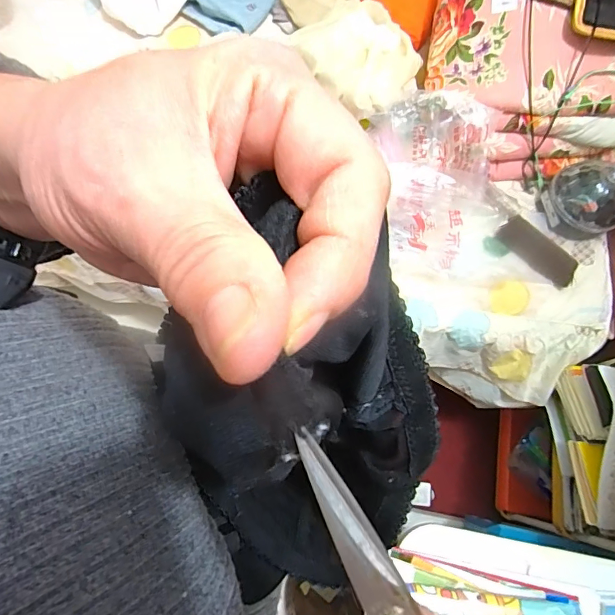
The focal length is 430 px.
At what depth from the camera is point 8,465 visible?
0.14 metres

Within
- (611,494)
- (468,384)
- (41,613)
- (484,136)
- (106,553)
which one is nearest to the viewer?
(41,613)

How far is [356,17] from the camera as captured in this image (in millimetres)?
1030

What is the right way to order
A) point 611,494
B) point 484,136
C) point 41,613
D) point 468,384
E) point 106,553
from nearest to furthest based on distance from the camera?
1. point 41,613
2. point 106,553
3. point 611,494
4. point 484,136
5. point 468,384

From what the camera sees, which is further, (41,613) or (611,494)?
(611,494)

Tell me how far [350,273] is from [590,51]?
1165 mm

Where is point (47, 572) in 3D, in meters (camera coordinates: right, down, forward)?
(-0.083, 0.084, 0.135)

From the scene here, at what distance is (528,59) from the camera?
0.94 m

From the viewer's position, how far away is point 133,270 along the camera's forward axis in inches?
5.58

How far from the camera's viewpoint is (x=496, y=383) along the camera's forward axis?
1.04 metres

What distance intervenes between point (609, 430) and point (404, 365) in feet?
2.93

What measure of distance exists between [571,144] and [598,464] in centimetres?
71.0

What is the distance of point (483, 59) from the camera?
96.3 centimetres

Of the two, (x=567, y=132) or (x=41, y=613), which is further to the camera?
(x=567, y=132)

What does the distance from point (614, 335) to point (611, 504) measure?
0.37 meters

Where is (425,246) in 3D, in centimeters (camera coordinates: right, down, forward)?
(25.5, -13.1, 91.9)

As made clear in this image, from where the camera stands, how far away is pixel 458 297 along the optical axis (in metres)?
0.92

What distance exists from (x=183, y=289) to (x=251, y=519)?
23.9 cm

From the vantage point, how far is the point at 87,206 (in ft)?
0.28

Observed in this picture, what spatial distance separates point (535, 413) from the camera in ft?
3.67

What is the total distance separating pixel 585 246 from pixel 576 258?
4.2 centimetres

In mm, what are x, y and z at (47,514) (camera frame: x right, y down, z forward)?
(-85, 68, 140)

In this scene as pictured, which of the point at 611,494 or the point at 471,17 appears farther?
the point at 471,17
